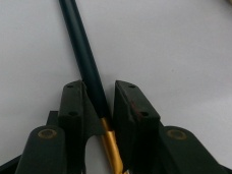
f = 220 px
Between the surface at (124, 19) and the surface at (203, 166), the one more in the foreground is the surface at (203, 166).
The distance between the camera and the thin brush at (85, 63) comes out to 9.9 centimeters.
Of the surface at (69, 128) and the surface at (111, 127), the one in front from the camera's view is the surface at (69, 128).
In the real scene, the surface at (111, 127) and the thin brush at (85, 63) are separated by 3.0 centimeters, point to point.
